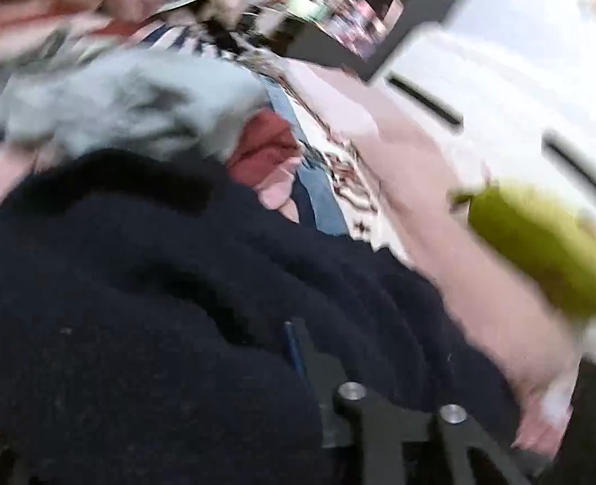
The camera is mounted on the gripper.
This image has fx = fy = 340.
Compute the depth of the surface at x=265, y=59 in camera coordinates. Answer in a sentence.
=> The surface at x=265, y=59 appears at a camera distance of 42.5 inches.
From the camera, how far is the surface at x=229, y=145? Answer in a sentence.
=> The z-distance from the camera to the surface at x=229, y=145 is 11.2 inches.
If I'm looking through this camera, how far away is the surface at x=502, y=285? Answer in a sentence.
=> Along the camera's viewing axis, the surface at x=502, y=285 is 17.2 inches out.
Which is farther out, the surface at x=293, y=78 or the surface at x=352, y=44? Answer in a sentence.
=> In this photo, of the surface at x=293, y=78 and the surface at x=352, y=44, the more distant one is the surface at x=352, y=44.
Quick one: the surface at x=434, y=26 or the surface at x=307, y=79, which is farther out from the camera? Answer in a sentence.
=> Of the surface at x=307, y=79 and the surface at x=434, y=26, the camera is farther from the surface at x=434, y=26.
